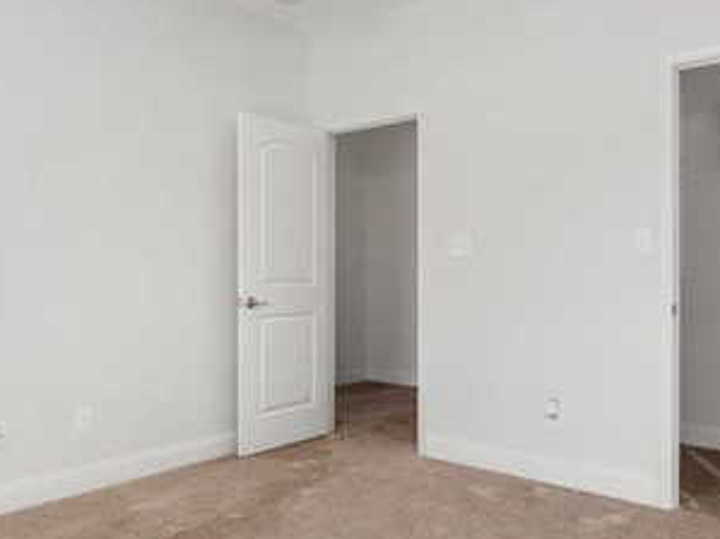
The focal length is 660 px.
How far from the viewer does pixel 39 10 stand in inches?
120

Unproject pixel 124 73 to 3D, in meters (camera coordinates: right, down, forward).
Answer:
(-1.23, -1.01, 3.39)

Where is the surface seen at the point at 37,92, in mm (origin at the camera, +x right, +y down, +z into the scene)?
(-1509, -817, 3033)

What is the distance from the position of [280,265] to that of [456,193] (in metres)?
1.14

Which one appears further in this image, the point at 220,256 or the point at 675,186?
the point at 220,256

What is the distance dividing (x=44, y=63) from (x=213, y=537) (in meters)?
2.28

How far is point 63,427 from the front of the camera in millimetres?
3064

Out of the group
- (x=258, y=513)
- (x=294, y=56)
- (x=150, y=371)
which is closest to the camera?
(x=258, y=513)

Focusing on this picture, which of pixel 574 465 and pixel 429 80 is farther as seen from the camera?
pixel 429 80

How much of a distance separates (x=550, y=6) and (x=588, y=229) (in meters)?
1.17

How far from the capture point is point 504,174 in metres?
3.58

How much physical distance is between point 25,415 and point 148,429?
670 millimetres

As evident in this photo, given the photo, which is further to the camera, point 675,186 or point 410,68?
point 410,68

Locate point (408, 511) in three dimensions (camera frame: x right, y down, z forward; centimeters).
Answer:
(21, 108, 289)

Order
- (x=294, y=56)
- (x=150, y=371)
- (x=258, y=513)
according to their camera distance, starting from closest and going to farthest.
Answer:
(x=258, y=513)
(x=150, y=371)
(x=294, y=56)

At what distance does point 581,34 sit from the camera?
11.0 feet

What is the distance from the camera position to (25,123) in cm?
298

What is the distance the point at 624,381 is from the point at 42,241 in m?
2.82

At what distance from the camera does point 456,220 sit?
3.75 meters

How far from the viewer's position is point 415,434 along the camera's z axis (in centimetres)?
432

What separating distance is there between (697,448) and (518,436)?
1.32 metres

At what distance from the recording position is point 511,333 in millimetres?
3525

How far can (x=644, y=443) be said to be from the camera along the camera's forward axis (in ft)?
10.1
